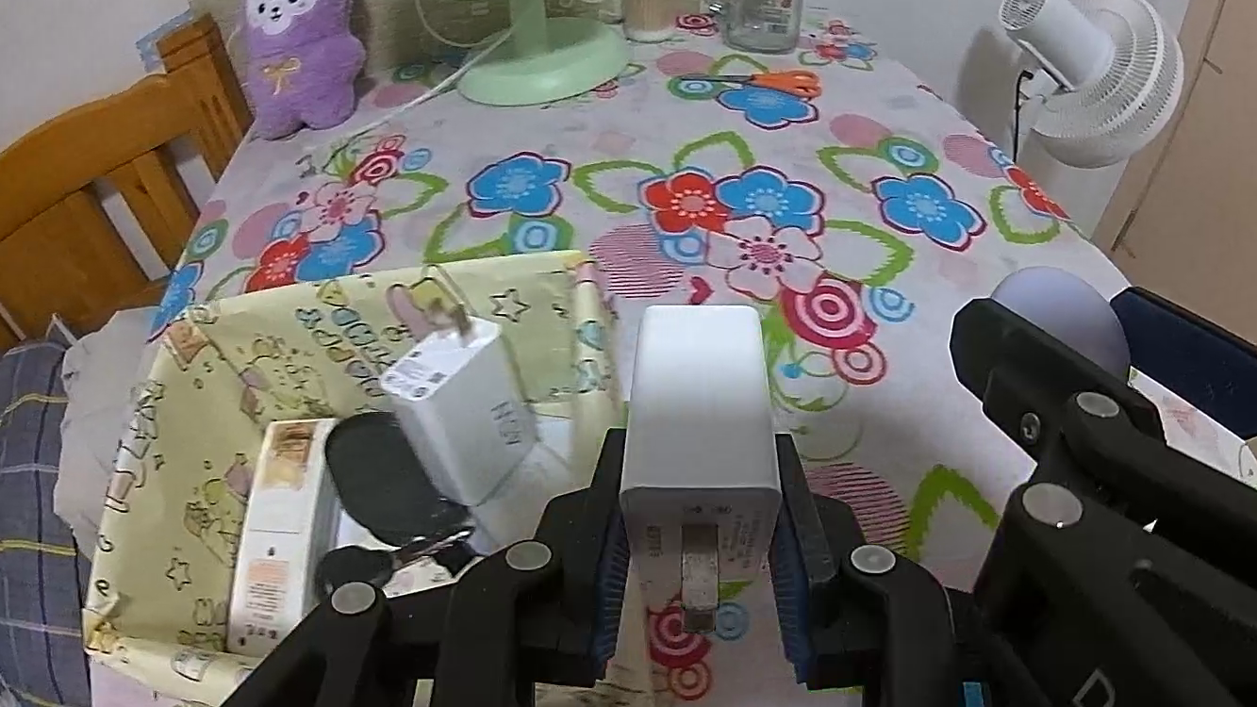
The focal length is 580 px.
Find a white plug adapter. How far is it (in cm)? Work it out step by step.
Position in the image: (699, 491)
Endpoints: (623, 468), (776, 470)
Span in the image = √((776 - 623)² + (470 - 468)²) = 153 px
Real span ≈ 2.5 cm
Depth = focal length × real span / span in the image = 580 × 2.5 / 153 = 9.5 cm
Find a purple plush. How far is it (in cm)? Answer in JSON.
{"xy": [306, 57], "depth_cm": 42.5}
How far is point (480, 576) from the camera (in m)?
0.071
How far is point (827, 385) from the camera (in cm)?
28.4
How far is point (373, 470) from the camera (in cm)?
19.7
